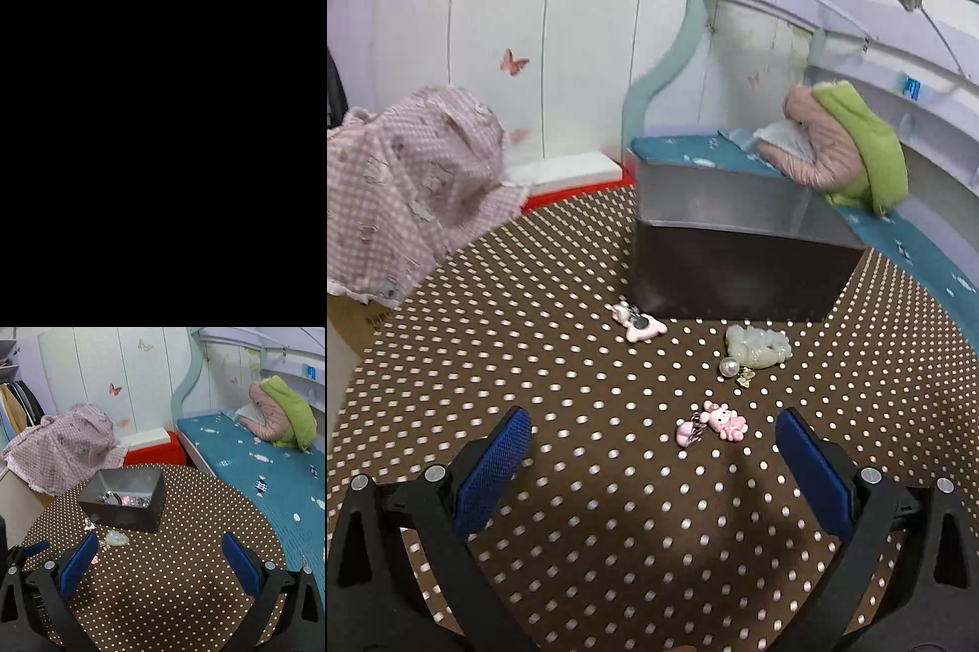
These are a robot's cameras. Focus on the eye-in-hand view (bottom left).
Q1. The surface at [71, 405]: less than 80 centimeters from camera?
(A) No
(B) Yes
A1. (A) No

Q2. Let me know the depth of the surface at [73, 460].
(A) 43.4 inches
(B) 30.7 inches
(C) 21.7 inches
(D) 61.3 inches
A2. (B) 30.7 inches

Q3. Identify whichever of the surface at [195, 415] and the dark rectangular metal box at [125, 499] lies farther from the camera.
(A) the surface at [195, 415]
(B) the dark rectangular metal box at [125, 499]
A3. (A) the surface at [195, 415]

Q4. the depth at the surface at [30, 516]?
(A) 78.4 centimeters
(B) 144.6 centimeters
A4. (A) 78.4 centimeters

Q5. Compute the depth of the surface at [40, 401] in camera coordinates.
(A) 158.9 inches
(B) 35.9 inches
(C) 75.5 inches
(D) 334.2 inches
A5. (B) 35.9 inches

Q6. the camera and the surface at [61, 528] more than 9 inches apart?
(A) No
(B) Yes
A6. (B) Yes

